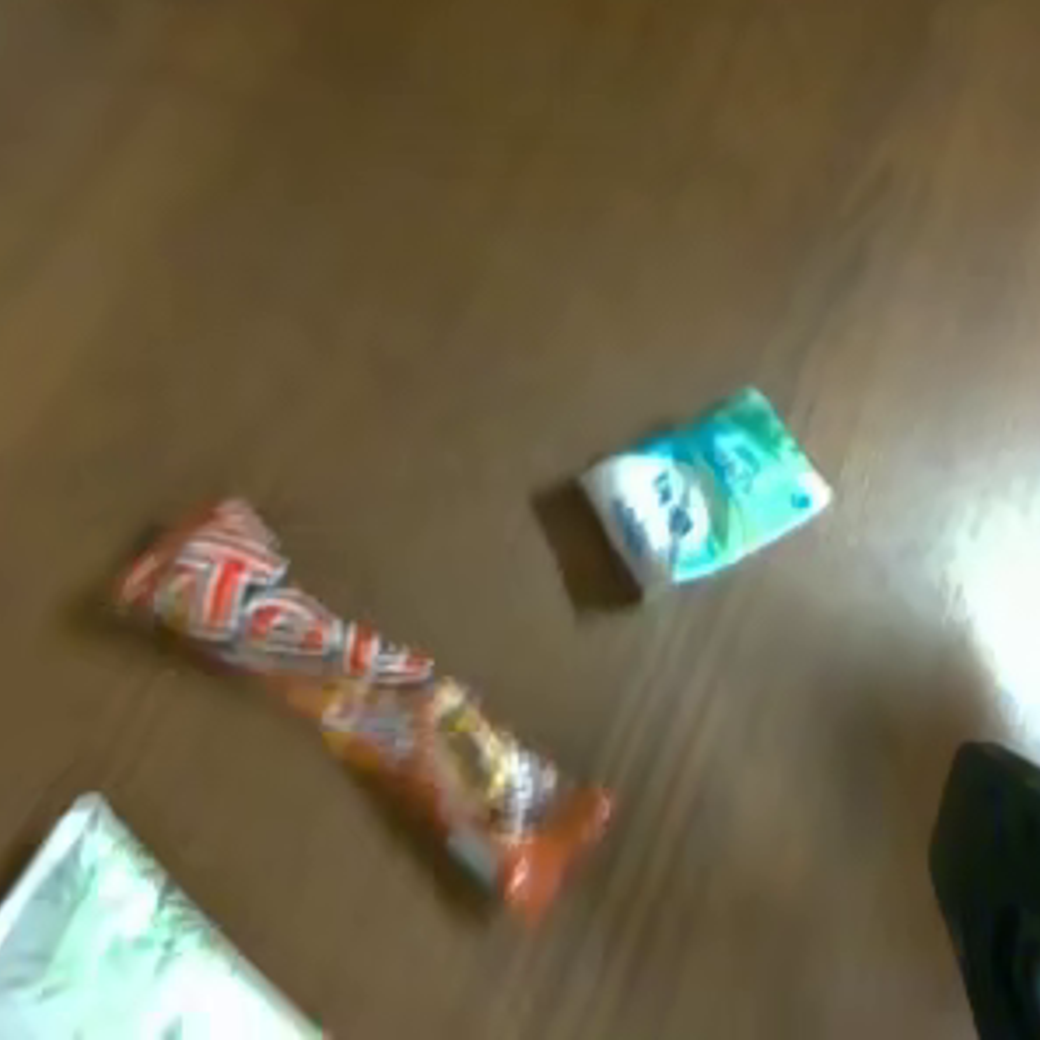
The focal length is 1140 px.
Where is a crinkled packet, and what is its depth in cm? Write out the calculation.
Position in the image: (512, 814)
Opposite edges: (165, 540), (574, 860)
Apparent span = √((574 − 165)² + (860 − 540)²) = 519 px
True span ≈ 17.7 cm
Depth = focal length × true span / apparent span = 1140 × 17.7 / 519 = 38.9 cm
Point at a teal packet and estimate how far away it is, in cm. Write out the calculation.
Position in the image: (716, 484)
Opposite edges: (609, 541), (797, 447)
Apparent span = √((797 − 609)² + (541 − 447)²) = 210 px
True span ≈ 8.2 cm
Depth = focal length × true span / apparent span = 1140 × 8.2 / 210 = 44.5 cm
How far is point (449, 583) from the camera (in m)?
0.434
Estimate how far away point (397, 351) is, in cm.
47.3
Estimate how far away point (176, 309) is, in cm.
47.2
